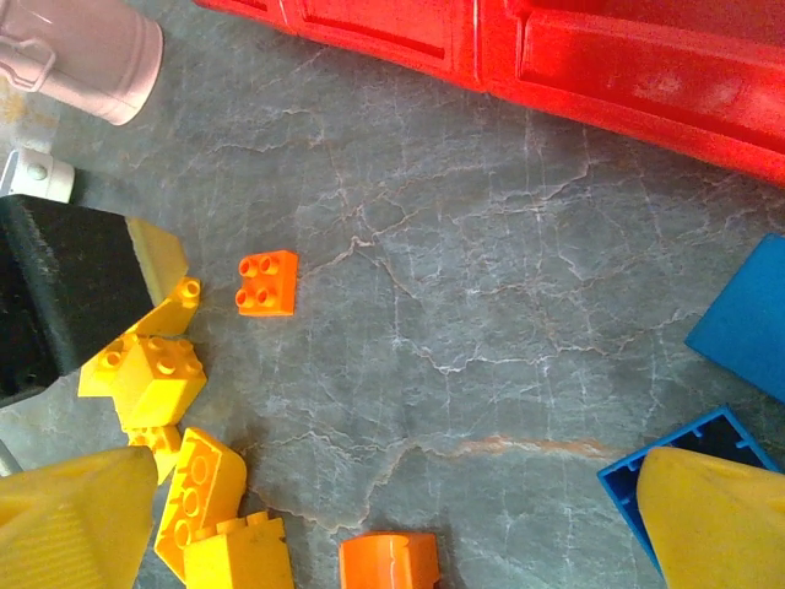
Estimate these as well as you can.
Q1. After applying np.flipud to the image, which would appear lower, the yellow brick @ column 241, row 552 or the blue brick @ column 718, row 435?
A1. the blue brick

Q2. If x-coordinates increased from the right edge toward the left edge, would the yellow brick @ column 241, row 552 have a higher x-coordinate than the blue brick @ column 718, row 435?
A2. yes

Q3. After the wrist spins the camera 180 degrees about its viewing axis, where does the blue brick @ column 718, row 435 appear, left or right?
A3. left

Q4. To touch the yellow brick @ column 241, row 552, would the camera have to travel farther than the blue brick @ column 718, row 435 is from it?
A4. yes

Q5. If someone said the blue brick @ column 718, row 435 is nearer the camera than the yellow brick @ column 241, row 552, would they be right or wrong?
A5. right

